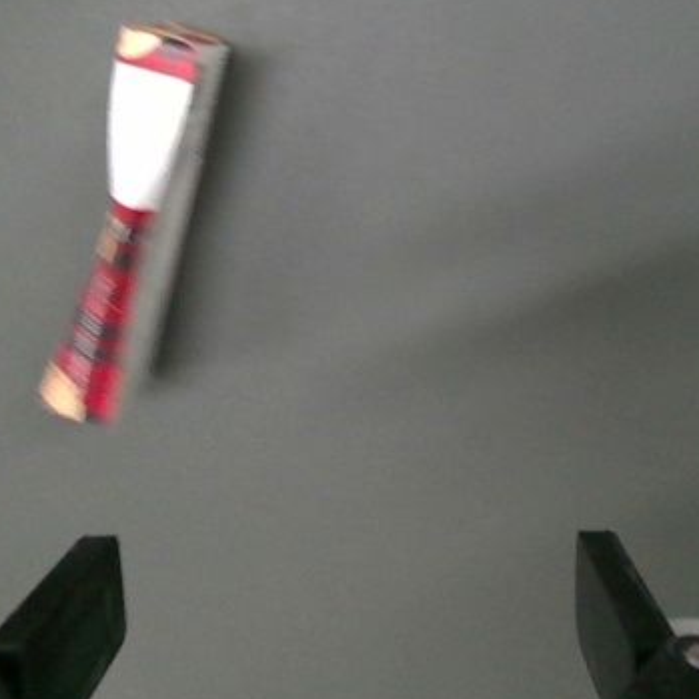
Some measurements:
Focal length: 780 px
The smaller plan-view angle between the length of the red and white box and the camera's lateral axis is 71 deg.
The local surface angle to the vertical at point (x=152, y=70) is 89 deg.
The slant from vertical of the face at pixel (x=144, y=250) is 19 deg.
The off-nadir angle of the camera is 22 deg.
